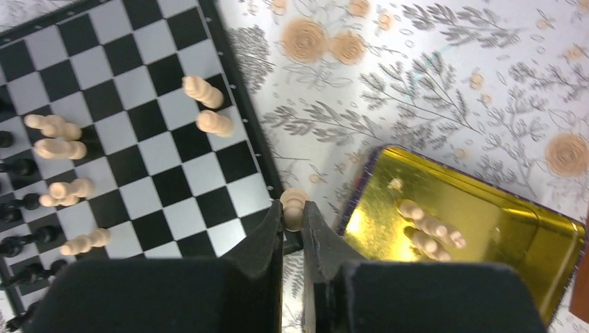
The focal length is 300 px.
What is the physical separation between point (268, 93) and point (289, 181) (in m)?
0.085

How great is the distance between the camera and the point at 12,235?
10.97 inches

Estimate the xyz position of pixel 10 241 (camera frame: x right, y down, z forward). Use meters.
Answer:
(-0.263, 0.066, 0.272)

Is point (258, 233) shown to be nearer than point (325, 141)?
Yes

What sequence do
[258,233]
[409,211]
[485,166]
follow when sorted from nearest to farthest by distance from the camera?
[258,233]
[409,211]
[485,166]

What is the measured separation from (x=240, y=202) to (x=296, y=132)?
0.082 m

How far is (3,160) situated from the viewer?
0.904 feet

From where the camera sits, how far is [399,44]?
0.895ft

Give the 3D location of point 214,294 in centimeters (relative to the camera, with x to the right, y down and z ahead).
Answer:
(-1.0, 1.5, 3.7)

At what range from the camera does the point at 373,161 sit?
0.752 feet

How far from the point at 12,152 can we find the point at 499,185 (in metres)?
0.451

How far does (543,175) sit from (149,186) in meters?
0.359

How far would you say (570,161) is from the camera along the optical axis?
0.886 ft

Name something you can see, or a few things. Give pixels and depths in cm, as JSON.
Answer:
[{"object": "board", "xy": [178, 177], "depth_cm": 27.0}, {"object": "gold tin", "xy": [501, 235], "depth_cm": 27.2}, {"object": "flowery table cover", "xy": [417, 90], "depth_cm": 27.4}, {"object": "tan pawn", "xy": [294, 207], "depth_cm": 13.4}]

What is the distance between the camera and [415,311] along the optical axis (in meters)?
0.030

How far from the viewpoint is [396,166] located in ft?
0.896

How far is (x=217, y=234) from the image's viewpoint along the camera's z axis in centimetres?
27.0

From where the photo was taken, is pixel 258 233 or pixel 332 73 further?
pixel 332 73
